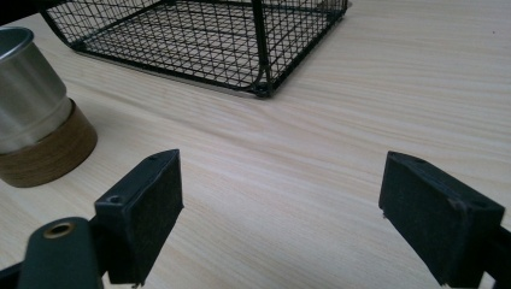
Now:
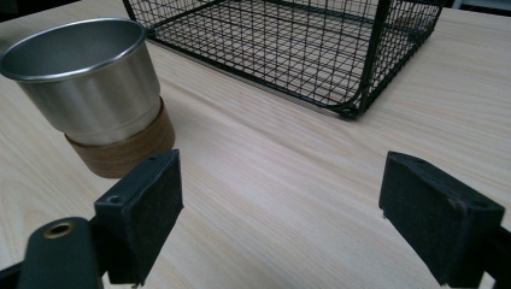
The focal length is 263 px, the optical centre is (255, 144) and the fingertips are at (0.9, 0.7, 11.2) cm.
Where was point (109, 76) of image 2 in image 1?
out of view
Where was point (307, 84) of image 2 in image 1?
[227, 72]
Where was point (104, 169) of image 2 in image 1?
[17, 178]
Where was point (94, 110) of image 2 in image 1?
out of view
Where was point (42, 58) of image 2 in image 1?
out of view
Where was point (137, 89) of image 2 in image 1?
[32, 89]
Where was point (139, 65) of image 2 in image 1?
[27, 64]
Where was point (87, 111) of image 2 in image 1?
out of view
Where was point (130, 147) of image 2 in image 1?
[39, 151]
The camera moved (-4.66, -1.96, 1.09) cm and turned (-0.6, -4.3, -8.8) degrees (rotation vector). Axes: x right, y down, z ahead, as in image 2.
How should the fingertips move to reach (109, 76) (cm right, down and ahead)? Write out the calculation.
In image 1: out of view, so can't triangulate
Estimated depth ≈ 13.7 cm
Right of the camera = (x − centre x) × depth ÷ focal length = (109 − 255) × 13.7 ÷ 263 = -7.6 cm
Down from the camera = (y − centre y) × depth ÷ focal length = (76 − 144) × 13.7 ÷ 263 = -3.5 cm
From the fingertips = (right, down, depth) − fingertips = (-7.6, -3.5, 13.7) − (0.9, 0.7, 11.2) = (-8.5, -4.2, 2.5) cm
Between the fingers? no
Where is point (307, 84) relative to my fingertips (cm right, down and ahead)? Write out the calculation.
In image 1: (227, 72)
Lens distortion: small
With the camera's turn undone = (227, 72) rotated by (0.6, 4.3, 8.8) degrees = (258, 67)
Shift in x = 258 − 307 = -49 px
Pixels from centre = 258 − 255 = 3 px
Depth = (focal length × move right − pixels from centre × move ahead) ÷ shift = (263 × (-4.66) − 3 × 1.09) ÷ (-49) = (-1225.58 − 3.27) ÷ (-49) = -1228.85 ÷ (-49) = 25.1 cm
Right of the camera = (x − centre x) × depth ÷ focal length = (307 − 255) × 25.1 ÷ 263 = 5.0 cm
Down from the camera = (y − centre y) × depth ÷ focal length = (84 − 144) × 25.1 ÷ 263 = -5.7 cm
From the fingertips = (right, down, depth) − fingertips = (5.0, -5.7, 25.1) − (0.9, 0.7, 11.2) = (4.1, -6.4, 13.9) cm
Between the fingers? no
